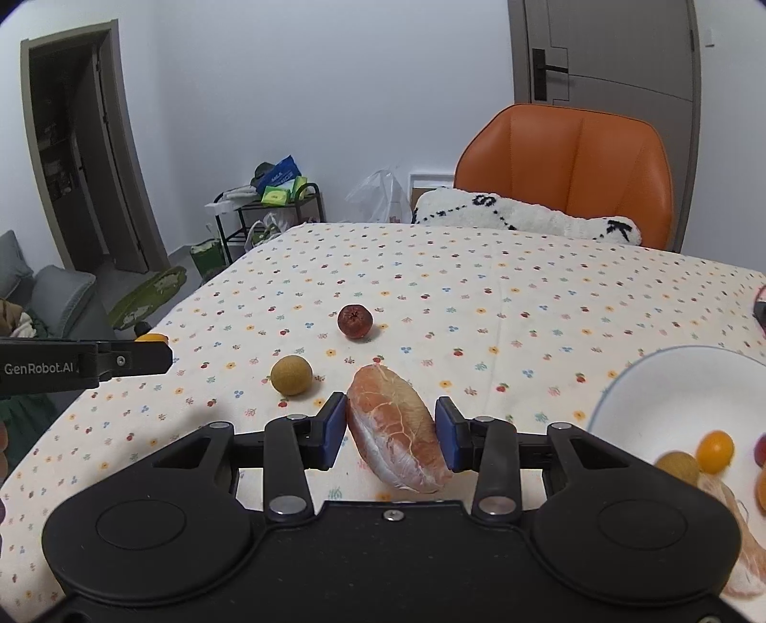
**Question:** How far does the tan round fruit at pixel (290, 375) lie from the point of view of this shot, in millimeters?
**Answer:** 220 mm.

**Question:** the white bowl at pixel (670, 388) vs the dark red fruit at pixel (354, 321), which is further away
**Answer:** The dark red fruit.

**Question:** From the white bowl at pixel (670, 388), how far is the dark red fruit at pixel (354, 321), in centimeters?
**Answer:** 22.2 cm.

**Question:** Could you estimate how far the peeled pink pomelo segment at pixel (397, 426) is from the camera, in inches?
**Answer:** 4.6 in.

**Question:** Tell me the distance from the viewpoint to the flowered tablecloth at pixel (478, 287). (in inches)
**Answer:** 12.6 in.

